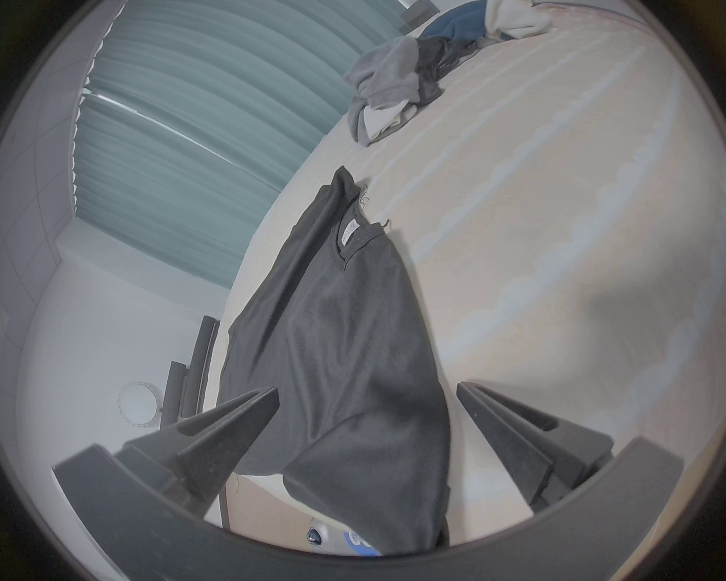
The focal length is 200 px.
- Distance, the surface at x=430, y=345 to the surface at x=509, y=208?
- 0.10 meters
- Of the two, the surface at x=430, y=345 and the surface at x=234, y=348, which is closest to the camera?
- the surface at x=430, y=345
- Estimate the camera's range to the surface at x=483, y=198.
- 0.12 meters
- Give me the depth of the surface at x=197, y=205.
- 1.42 meters
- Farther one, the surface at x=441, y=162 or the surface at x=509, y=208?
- the surface at x=441, y=162
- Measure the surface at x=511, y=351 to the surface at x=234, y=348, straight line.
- 0.59 meters
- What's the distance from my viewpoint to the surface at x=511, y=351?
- 0.08 meters
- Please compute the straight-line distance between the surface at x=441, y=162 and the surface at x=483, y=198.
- 0.08 meters
